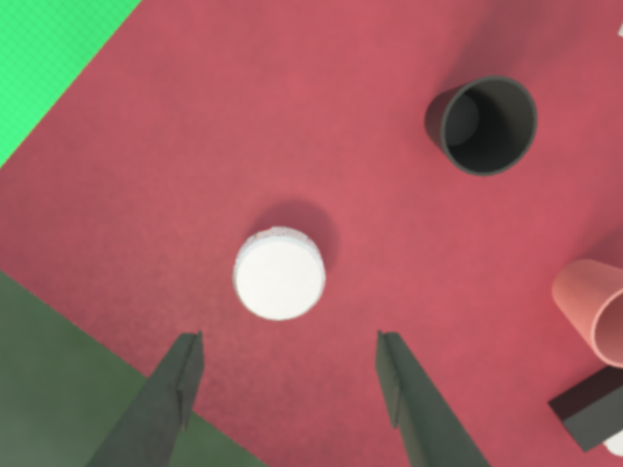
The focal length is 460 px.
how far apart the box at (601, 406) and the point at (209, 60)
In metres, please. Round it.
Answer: 0.53 m
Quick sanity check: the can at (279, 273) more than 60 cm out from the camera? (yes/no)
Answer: No
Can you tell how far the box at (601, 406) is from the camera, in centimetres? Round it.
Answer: 49 cm
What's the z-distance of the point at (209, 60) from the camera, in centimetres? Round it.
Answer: 39 cm
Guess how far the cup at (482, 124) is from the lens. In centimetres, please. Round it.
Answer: 41 cm
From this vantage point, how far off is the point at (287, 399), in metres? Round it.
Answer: 0.51 m
